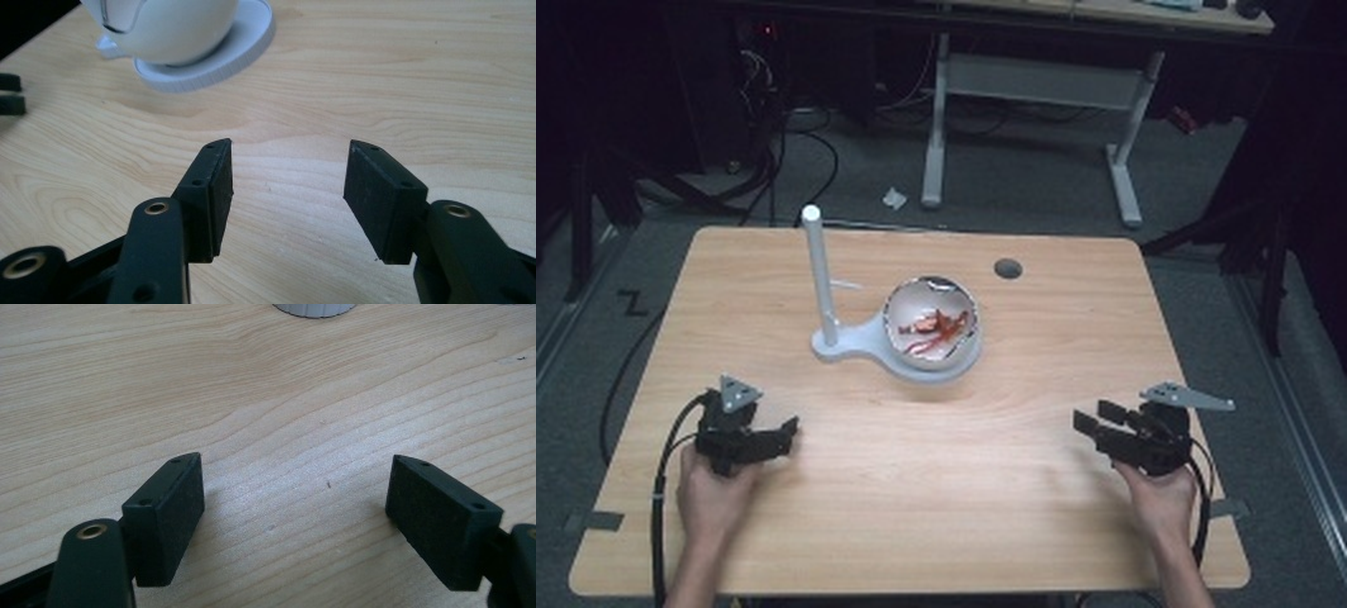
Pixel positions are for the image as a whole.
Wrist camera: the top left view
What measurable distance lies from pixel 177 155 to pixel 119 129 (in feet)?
0.28

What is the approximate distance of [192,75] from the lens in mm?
263

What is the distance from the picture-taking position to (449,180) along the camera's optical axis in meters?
0.16

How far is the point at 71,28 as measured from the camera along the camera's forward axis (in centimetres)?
48.3

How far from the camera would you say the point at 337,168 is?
0.18 metres

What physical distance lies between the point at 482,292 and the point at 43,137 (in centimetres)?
37.5

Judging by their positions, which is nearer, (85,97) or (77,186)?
(77,186)

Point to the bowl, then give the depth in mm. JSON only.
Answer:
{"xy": [171, 29], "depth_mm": 221}

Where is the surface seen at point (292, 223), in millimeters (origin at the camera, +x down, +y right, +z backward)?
(43, 15, -165)

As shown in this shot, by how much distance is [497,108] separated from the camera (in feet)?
0.58

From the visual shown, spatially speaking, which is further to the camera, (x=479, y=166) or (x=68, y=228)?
(x=68, y=228)

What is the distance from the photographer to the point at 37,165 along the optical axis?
267 millimetres

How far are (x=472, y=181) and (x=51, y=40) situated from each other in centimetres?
61.7

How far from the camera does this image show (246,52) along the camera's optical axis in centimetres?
26.5

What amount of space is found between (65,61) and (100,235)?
33.6 cm

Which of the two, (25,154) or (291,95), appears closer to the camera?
(291,95)

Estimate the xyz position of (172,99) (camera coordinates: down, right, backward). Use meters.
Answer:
(-0.052, -0.095, -0.273)

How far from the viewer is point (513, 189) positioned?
14.6 cm
